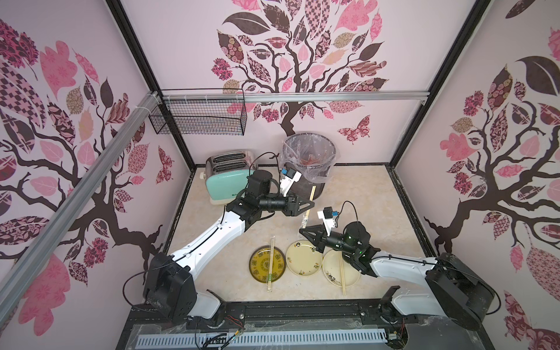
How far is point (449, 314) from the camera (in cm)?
45.8
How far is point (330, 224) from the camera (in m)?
0.70
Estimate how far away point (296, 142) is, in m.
1.01
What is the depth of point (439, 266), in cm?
48.6
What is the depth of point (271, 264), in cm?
85.1
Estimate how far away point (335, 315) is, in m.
0.77
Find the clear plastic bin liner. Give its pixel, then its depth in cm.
(313, 154), 107.0 cm
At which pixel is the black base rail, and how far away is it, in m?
(293, 312), 0.766 m
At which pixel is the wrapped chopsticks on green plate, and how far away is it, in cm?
(272, 251), 88.3 cm
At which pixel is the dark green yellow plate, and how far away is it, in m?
(260, 260), 0.883 m
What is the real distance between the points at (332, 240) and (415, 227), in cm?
54.8
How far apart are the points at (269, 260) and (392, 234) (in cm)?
56.8
